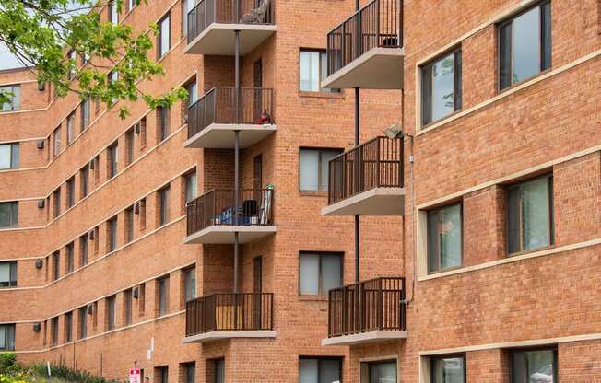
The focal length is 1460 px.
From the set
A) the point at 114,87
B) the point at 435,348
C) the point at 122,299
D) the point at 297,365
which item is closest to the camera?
the point at 114,87

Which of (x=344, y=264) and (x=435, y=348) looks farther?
(x=344, y=264)

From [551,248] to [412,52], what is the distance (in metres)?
7.57

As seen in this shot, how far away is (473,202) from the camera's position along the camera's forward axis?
88.3ft

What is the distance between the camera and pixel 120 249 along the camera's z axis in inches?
2235

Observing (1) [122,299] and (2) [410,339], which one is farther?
(1) [122,299]

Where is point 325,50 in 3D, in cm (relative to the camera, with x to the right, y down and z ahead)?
(73, -409, 4212)

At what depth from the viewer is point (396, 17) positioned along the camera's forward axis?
34469mm

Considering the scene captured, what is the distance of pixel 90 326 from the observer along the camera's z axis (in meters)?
61.3

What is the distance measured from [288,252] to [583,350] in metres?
19.0

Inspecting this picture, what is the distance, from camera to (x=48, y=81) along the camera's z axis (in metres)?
23.6

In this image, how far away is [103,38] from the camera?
2355 cm

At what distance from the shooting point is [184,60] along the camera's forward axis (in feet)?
158

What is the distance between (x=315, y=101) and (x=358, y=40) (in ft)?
29.4

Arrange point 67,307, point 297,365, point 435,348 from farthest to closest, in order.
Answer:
point 67,307, point 297,365, point 435,348

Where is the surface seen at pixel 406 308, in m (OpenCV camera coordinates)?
(2.17, 2.42, 30.05)

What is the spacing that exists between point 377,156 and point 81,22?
31.9 ft

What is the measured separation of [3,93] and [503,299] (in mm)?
9281

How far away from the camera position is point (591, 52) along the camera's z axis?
23000 millimetres

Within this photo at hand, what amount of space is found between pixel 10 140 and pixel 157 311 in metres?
29.9

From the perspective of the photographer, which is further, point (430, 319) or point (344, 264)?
point (344, 264)

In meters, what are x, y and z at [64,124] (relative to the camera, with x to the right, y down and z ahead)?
(-11.43, -3.24, 70.81)

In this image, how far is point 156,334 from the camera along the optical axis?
5000cm
